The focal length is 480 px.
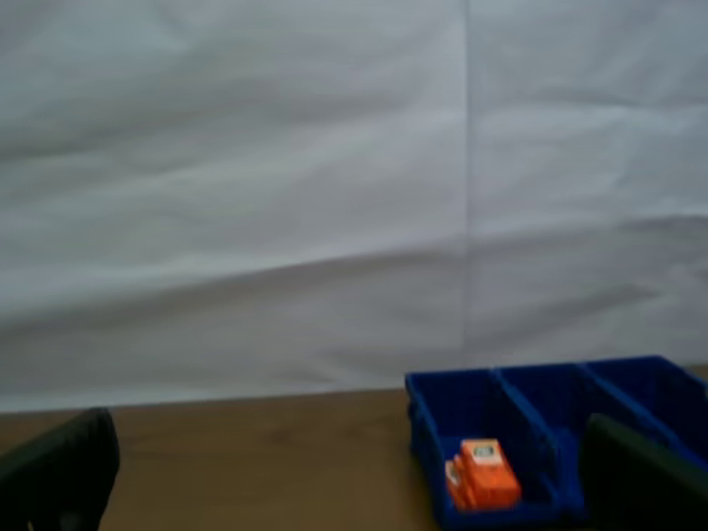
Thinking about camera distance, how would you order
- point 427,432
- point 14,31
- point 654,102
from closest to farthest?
point 427,432 < point 14,31 < point 654,102

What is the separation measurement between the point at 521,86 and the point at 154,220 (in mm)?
484

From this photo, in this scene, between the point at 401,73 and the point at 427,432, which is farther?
the point at 401,73

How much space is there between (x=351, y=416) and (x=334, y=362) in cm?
7.8

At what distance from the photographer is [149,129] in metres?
0.560

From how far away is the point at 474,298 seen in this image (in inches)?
25.00

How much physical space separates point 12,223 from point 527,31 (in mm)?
671

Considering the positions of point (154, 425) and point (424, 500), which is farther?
point (154, 425)

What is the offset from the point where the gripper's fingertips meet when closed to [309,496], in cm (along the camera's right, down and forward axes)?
(-4.0, 18.5, 35.8)

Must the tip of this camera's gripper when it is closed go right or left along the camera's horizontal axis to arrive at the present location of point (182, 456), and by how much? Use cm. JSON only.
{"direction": "left", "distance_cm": 18.6}

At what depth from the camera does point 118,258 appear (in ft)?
1.916

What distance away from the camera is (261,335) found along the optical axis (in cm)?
61.8

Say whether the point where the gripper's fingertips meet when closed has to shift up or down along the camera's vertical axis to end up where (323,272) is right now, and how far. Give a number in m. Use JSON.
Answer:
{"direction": "up", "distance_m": 0.027}

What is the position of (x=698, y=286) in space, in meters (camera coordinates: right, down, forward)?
(0.473, 0.030, 0.668)

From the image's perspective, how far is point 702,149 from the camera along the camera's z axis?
2.090 feet

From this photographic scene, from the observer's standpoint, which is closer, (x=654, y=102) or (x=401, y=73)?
(x=401, y=73)

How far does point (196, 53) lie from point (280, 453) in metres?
0.465

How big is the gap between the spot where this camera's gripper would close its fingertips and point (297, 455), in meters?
0.457

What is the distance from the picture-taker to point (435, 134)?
1.946 feet

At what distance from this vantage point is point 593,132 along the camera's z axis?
0.617 metres

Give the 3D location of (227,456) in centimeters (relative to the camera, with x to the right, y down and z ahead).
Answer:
(-13.8, 20.9, 51.5)

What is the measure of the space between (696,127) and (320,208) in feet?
1.643

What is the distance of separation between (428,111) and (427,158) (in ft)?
0.186

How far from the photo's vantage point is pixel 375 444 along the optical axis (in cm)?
53.3

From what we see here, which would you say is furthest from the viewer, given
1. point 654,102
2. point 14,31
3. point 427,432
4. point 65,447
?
point 654,102

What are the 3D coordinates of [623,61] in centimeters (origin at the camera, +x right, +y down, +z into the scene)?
(33.8, -25.7, 60.9)

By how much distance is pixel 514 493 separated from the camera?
0.399 metres
